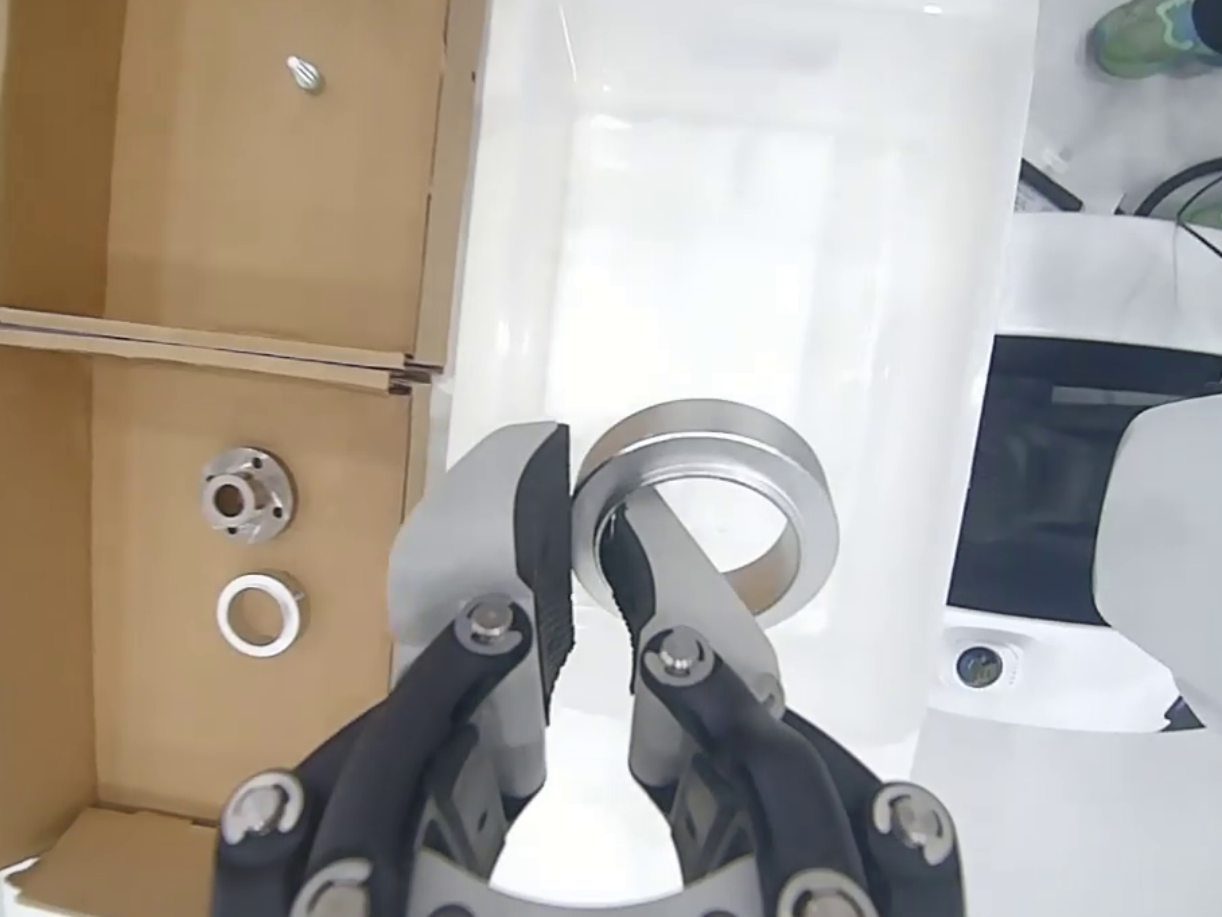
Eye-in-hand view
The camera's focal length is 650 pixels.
What's the flanged hub @ (244, 490)'s width?
(1) 34 millimeters
(2) 50 millimeters
(3) 23 millimeters
(4) 15 millimeters

(2) 50 millimeters

Say the depth of the flanged hub @ (244, 490).
(1) 160 millimeters
(2) 348 millimeters

(2) 348 millimeters

